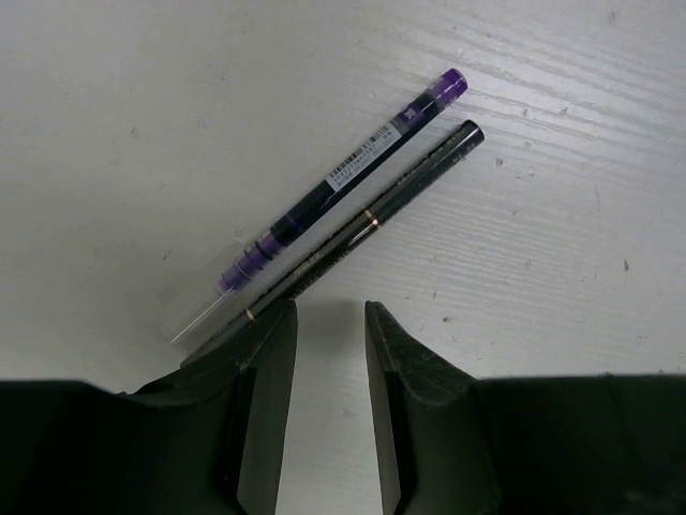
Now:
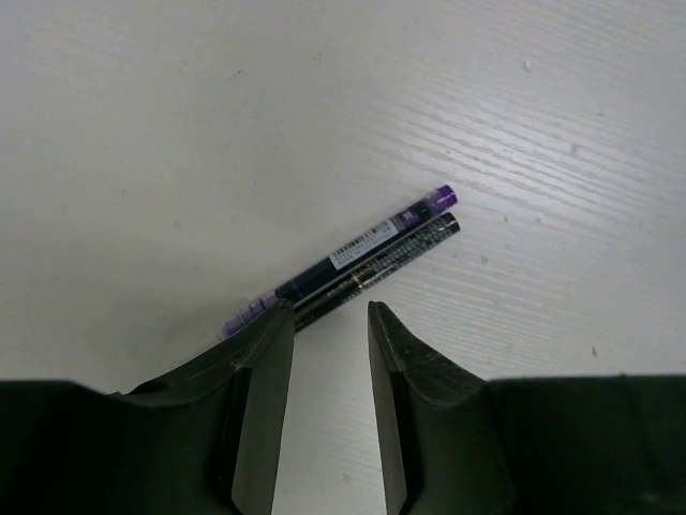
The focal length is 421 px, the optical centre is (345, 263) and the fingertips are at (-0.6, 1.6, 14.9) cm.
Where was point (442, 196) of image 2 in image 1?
[449, 84]
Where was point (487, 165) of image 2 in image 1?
[502, 43]
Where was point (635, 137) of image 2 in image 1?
out of view
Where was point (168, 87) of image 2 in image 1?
out of view
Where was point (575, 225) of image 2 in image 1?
[608, 115]
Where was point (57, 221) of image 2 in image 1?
out of view
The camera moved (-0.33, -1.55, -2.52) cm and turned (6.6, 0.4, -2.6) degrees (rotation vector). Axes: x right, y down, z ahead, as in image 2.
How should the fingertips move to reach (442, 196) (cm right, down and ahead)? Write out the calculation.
Same point in image 1: (449, 84)
Lens distortion: small
Corrected for the turn = (449, 84) rotated by (-6.6, -0.4, 2.6) degrees = (448, 144)
Shift in y = 144 − 196 = -52 px
Pixels from centre = 144 − 263 = -119 px
Depth = (focal length × move down − pixels from centre × move ahead) ÷ shift = (421 × (-1.55) − (-119) × (-2.52)) ÷ (-52) = (-652.55 − 299.88) ÷ (-52) = -952.43 ÷ (-52) = 18.3 cm
Right of the camera = (x − centre x) × depth ÷ focal length = (442 − 345) × 18.3 ÷ 421 = 4.2 cm
Down from the camera = (y − centre y) × depth ÷ focal length = (196 − 263) × 18.3 ÷ 421 = -2.9 cm
Offset = (right, down, depth) − fingertips = (4.2, -2.9, 18.3) − (-0.6, 1.6, 14.9) = (4.8, -4.5, 3.4) cm
Between the fingers? no
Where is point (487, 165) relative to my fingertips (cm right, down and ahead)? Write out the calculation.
Same point in image 1: (502, 43)
Lens distortion: small
Corrected for the turn = (502, 43) rotated by (-6.6, -0.4, 2.6) degrees = (499, 109)
Shift in y = 109 − 165 = -56 px
Pixels from centre = 109 − 263 = -154 px
Depth = (focal length × move down − pixels from centre × move ahead) ÷ shift = (421 × (-1.55) − (-154) × (-2.52)) ÷ (-56) = (-652.55 − 388.08) ÷ (-56) = -1040.63 ÷ (-56) = 18.6 cm
Right of the camera = (x − centre x) × depth ÷ focal length = (487 − 345) × 18.6 ÷ 421 = 6.3 cm
Down from the camera = (y − centre y) × depth ÷ focal length = (165 − 263) × 18.6 ÷ 421 = -4.3 cm
Offset = (right, down, depth) − fingertips = (6.3, -4.3, 18.6) − (-0.6, 1.6, 14.9) = (6.9, -5.9, 3.7) cm
Between the fingers? no
